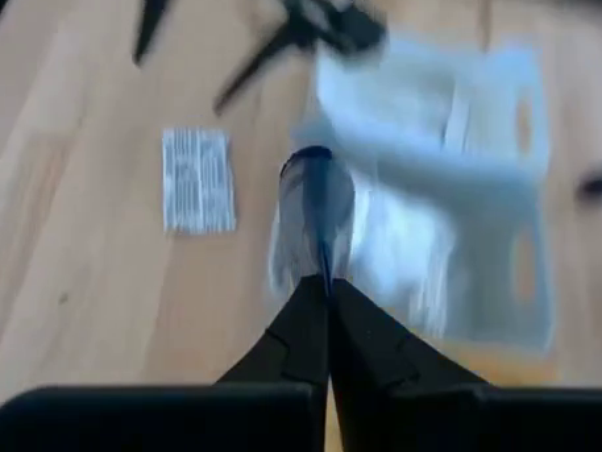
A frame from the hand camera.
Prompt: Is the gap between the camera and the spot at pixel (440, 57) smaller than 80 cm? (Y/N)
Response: Y

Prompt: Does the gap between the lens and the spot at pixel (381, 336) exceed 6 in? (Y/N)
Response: N

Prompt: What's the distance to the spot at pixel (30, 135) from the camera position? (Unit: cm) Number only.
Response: 32.7

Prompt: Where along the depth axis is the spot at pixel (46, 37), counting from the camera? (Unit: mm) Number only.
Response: 363

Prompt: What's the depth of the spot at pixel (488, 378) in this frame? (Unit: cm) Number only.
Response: 27.4

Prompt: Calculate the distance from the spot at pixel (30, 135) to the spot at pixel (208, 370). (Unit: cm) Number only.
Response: 23.0

